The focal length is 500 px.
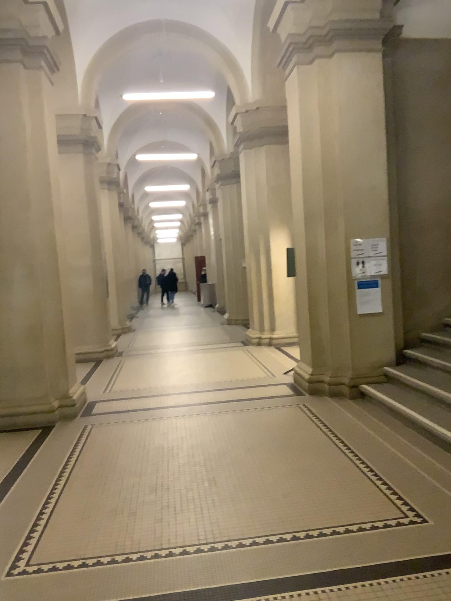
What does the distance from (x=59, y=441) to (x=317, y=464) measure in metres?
2.46

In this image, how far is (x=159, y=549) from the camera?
285 cm

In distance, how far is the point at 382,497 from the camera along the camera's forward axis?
10.8 ft

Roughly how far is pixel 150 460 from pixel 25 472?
1.00 m

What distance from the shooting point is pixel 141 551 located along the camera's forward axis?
2.84 metres

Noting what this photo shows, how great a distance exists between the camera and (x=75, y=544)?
2.95 meters

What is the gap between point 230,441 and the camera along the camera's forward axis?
455 cm

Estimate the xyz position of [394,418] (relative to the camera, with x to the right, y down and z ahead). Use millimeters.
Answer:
(1627, 1186, 4801)

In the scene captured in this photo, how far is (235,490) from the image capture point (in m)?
3.54

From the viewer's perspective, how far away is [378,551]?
106 inches

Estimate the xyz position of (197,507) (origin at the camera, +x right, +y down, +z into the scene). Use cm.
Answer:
(-18, 141, 332)

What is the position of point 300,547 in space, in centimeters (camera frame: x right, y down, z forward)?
(42, 140, 278)

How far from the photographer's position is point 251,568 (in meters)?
2.63

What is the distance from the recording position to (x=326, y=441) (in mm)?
4398
